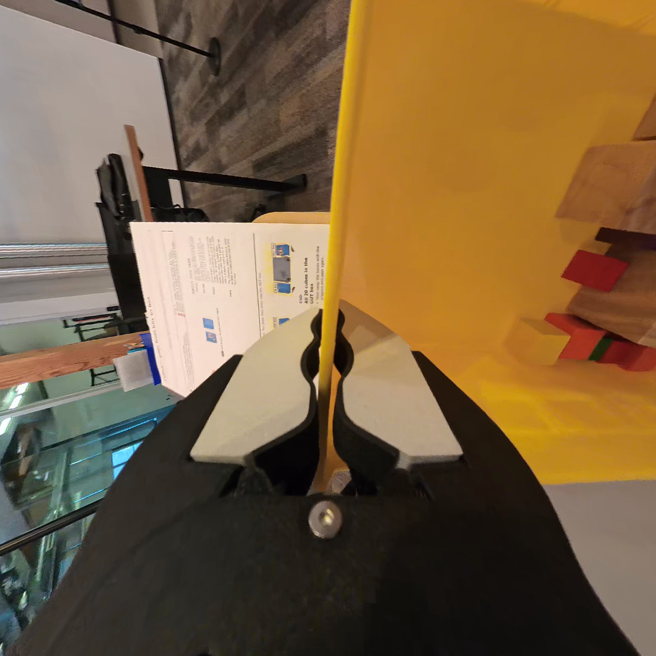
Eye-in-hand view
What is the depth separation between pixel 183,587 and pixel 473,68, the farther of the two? approx. 9.5 centimeters
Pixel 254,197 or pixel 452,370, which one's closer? pixel 452,370
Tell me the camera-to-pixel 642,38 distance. approx. 13.6 centimeters
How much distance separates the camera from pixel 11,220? approx. 294.6 centimeters
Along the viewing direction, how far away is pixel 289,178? approx. 186.0 centimeters
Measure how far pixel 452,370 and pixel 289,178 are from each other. approx. 199.9 centimeters
